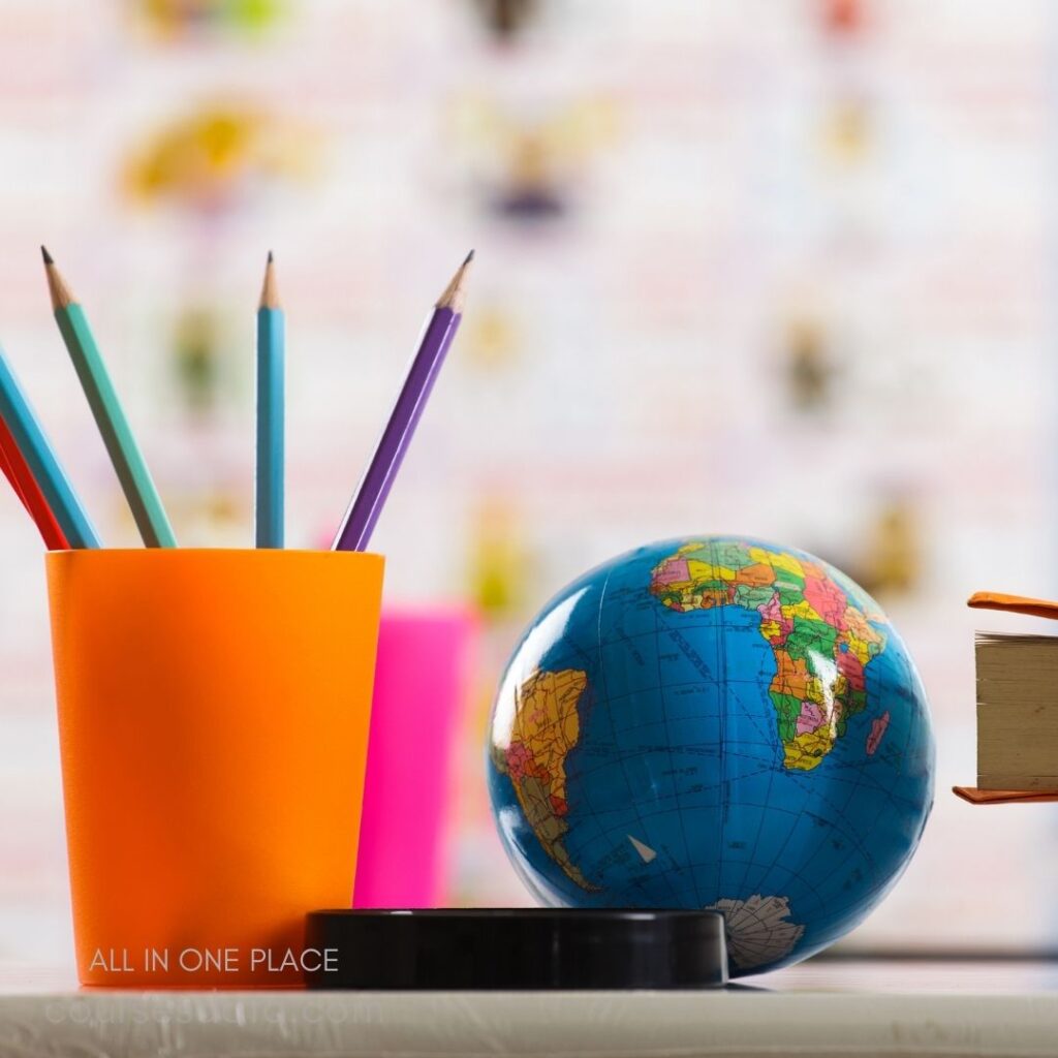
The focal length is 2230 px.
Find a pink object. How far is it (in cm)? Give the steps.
Pixel: (411, 756)
Opposite edges: (395, 907), (431, 611)
Span in the image = sqrt((431 - 395)**2 + (907 - 611)**2) = 298 px
Real span ~ 8.3 cm
Depth = focal length * real span / span in the image = 2230 * 8.3 / 298 = 62.1 cm
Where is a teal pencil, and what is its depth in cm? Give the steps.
Pixel: (107, 413)
Opposite edges: (42, 247), (163, 545)
Span in the image = sqrt((163 - 42)**2 + (545 - 247)**2) = 322 px
Real span ~ 8.2 cm
Depth = focal length * real span / span in the image = 2230 * 8.2 / 322 = 56.8 cm
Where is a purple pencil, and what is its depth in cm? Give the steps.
Pixel: (403, 416)
Opposite edges: (346, 550), (473, 252)
Span in the image = sqrt((473 - 346)**2 + (550 - 252)**2) = 324 px
Real span ~ 8.4 cm
Depth = focal length * real span / span in the image = 2230 * 8.4 / 324 = 57.8 cm
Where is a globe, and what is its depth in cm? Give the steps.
Pixel: (713, 746)
Opposite edges: (497, 695), (932, 797)
Span in the image = sqrt((932 - 497)**2 + (797 - 695)**2) = 447 px
Real span ~ 11.4 cm
Depth = focal length * real span / span in the image = 2230 * 11.4 / 447 = 56.9 cm
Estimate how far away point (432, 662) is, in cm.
61.9
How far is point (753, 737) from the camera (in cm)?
56.0
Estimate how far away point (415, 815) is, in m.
0.620
